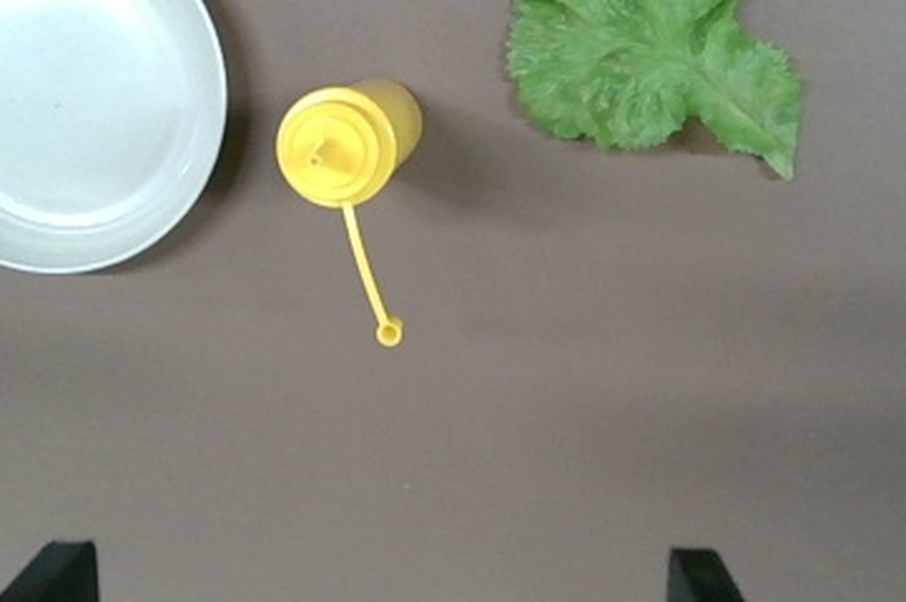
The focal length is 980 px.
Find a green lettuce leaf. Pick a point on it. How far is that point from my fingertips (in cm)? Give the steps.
Where the fingertips would meet: pixel (391, 570), depth ≈ 16.4 cm
Green lettuce leaf: pixel (651, 68), depth ≈ 49.2 cm
Forward = object depth − fingertip depth = 49.2 − 16.4 = 32.8 cm
Right of the fingertips ≈ 11.0 cm
Down from the fingertips ≈ -13.5 cm
Straight-line distance = √(forward² + right² + down²) = √(32.8² + 11.0² + (-13.5)²) = 37.1 cm
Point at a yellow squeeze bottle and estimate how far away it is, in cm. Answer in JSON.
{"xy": [345, 144], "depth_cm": 37.2}
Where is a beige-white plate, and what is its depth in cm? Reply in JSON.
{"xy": [38, 79], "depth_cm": 52.4}
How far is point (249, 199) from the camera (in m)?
0.534
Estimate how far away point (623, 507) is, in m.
0.553
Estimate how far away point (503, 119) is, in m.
0.518
